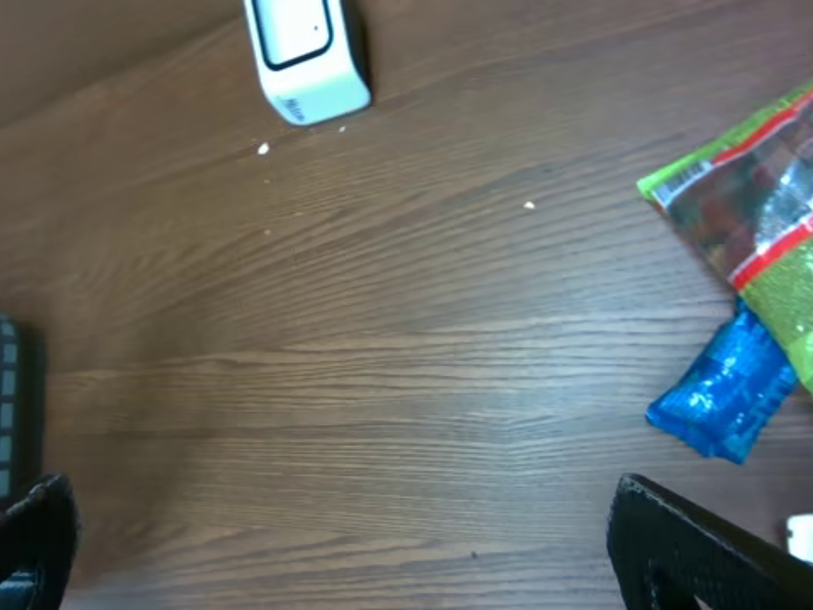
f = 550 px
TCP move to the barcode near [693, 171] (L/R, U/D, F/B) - 9 inches right / 0 inches up / 11 inches forward
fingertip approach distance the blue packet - 8 inches
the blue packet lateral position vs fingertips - 9 inches right
